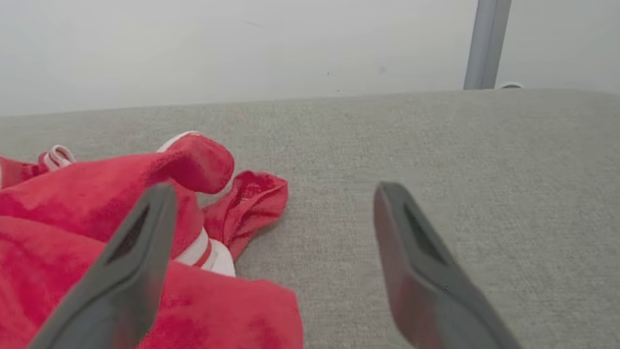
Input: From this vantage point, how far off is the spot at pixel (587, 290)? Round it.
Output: ~24 cm
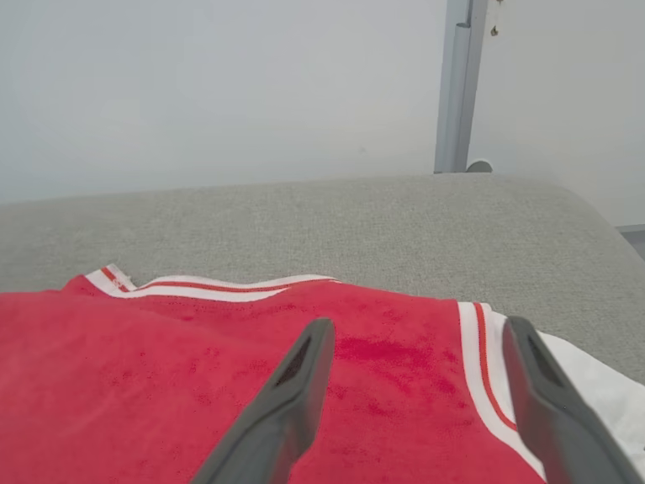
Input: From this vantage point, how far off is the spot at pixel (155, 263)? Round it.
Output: ~32 cm
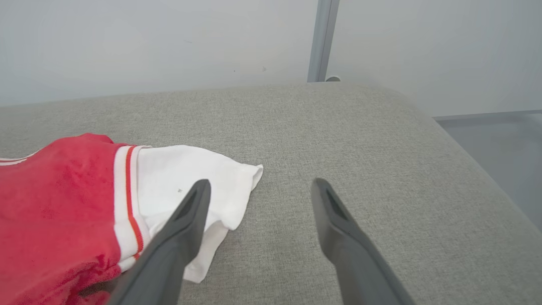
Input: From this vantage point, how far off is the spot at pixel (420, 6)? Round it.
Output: ~56 cm
